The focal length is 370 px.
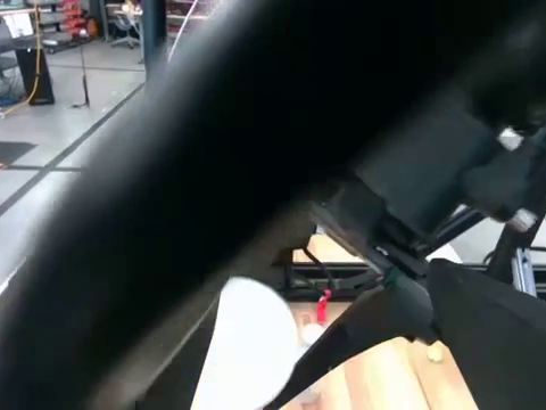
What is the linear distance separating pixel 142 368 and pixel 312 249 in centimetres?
60.4

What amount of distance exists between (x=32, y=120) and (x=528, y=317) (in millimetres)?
4079

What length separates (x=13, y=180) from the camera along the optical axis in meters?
2.50

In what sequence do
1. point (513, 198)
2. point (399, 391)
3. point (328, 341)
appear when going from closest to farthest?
point (513, 198) < point (328, 341) < point (399, 391)

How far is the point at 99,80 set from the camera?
4.52 meters

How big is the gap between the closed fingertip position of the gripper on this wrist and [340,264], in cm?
52.2

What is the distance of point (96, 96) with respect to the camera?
4.02 metres

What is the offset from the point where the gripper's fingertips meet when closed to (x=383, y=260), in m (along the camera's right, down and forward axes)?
(0.032, 0.004, 0.049)

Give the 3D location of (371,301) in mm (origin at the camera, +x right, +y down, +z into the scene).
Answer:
(39, 38, 144)

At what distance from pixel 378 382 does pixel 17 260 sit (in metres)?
1.97

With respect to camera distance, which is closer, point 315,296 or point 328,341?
point 328,341

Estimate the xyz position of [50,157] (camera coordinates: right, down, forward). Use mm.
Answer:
(-1629, -346, 2783)

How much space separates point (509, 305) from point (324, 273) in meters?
0.53

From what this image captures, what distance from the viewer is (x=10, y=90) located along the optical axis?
378.2 centimetres

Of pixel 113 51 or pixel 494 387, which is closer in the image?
pixel 494 387

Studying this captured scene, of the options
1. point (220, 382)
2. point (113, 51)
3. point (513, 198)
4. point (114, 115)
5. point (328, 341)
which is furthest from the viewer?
point (113, 51)

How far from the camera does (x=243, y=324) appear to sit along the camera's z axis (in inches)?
4.94

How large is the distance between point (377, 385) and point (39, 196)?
2.51m

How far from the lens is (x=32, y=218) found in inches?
85.10

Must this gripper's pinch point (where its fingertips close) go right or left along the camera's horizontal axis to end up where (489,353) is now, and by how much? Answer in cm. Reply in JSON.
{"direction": "right", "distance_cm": 3.1}

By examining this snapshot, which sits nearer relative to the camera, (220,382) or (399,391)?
(220,382)

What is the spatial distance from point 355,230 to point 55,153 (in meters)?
3.21

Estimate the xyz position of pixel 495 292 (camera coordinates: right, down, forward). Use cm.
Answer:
(4.9, 1.9, 7.7)

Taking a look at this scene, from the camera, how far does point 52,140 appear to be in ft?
9.98

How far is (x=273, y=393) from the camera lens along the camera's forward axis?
0.375 ft

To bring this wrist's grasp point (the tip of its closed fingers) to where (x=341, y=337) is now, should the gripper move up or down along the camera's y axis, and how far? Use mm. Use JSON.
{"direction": "down", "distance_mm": 34}

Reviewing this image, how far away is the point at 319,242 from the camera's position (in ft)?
2.24
